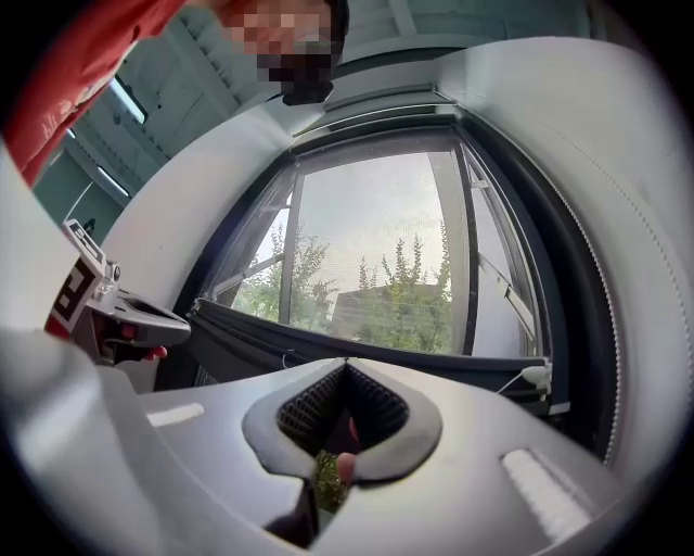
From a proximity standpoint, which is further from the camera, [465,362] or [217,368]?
[217,368]

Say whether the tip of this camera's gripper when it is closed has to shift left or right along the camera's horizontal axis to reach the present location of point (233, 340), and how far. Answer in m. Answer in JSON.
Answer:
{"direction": "left", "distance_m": 0.180}

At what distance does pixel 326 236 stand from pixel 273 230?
0.714 ft

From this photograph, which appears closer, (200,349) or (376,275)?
(200,349)

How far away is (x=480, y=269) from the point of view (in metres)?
0.360

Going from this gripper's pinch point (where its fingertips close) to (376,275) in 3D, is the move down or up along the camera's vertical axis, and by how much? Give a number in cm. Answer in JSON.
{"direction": "up", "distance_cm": 6.6}

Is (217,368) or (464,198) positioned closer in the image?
(217,368)

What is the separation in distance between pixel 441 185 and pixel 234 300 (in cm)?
79.1

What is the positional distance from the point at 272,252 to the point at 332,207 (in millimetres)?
295

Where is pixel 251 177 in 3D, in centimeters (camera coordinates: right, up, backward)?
(-34.1, 36.6, -48.9)

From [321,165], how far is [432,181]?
1.532 ft

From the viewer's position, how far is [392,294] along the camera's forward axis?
515mm

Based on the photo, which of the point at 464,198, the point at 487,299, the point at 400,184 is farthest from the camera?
the point at 400,184

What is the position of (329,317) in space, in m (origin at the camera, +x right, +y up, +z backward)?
(-0.062, -0.141, -0.592)

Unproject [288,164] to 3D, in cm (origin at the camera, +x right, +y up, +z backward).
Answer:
(-24.5, 49.2, -60.3)

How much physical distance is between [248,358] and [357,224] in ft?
1.704

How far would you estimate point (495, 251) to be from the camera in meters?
0.301

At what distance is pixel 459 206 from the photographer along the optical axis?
0.444 m

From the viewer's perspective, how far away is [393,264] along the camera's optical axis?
523 mm

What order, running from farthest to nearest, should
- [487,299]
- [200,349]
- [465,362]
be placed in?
1. [487,299]
2. [200,349]
3. [465,362]

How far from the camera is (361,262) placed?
56.2 cm

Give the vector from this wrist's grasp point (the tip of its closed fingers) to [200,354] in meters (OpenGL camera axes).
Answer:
(-0.309, -0.110, -0.162)

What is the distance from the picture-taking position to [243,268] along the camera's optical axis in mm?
498

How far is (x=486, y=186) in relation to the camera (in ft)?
0.944

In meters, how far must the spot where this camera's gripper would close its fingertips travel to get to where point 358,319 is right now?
0.455

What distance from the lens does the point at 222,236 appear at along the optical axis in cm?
41.3

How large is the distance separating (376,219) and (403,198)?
0.123 metres
